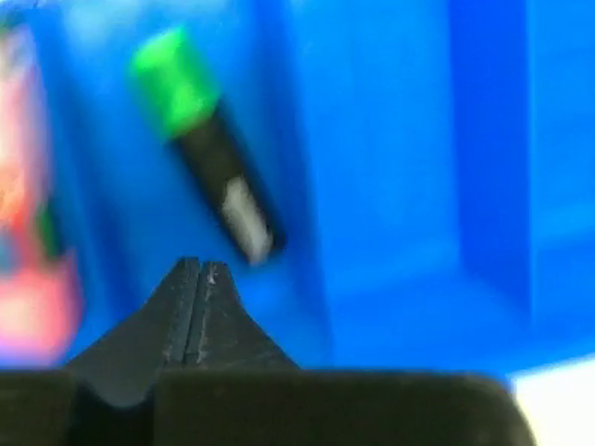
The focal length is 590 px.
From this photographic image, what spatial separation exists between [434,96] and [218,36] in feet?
0.32

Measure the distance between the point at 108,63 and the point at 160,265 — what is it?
3.56 inches

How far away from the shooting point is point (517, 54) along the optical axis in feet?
0.71

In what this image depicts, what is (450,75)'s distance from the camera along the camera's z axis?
0.26m

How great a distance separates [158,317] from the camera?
98 mm

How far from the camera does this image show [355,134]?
263 mm

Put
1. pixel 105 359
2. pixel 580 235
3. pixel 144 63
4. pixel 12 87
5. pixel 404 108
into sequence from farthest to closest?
pixel 580 235 > pixel 404 108 > pixel 144 63 > pixel 12 87 > pixel 105 359

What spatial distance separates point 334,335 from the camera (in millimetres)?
256

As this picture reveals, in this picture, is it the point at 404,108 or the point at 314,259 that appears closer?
the point at 314,259

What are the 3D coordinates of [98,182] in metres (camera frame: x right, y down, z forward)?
(-0.083, -0.017, 0.240)

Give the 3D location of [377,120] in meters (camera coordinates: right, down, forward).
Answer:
(0.035, -0.045, 0.263)

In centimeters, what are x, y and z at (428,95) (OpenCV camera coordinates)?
(5.7, -5.6, 26.5)

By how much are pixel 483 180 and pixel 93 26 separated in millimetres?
172

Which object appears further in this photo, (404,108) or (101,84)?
(404,108)

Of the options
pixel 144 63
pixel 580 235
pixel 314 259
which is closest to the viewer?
pixel 144 63

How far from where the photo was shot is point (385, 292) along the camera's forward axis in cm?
28.4

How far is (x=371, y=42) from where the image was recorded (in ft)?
0.82

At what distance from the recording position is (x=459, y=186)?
282mm

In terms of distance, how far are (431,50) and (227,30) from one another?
89mm

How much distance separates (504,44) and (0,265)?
0.658 feet

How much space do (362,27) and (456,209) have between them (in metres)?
0.10

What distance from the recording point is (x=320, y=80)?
25.1cm
